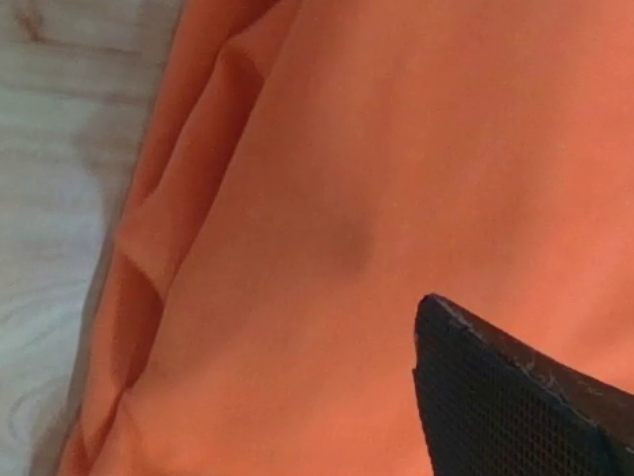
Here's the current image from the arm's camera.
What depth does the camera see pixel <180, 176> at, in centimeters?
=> 18.0 cm
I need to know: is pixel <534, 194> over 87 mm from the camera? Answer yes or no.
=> yes
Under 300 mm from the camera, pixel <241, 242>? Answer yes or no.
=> yes
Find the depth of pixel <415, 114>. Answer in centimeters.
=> 18.5 cm
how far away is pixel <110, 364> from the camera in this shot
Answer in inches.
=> 7.7 in
